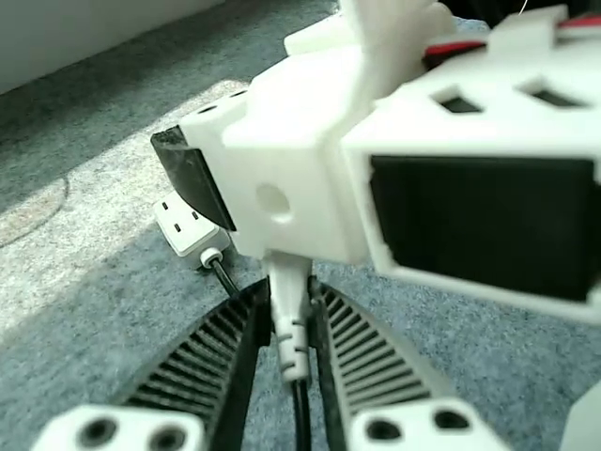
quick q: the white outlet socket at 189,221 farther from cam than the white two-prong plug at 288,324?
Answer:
Yep.
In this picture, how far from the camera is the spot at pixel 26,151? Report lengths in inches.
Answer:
Roughly 14.8 inches.
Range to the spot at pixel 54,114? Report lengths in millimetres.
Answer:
Roughly 429 millimetres.
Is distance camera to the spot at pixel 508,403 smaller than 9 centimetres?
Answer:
Nope.
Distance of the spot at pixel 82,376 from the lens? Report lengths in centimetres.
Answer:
Roughly 21.4 centimetres.
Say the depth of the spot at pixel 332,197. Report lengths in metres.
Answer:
Roughly 0.090 metres.
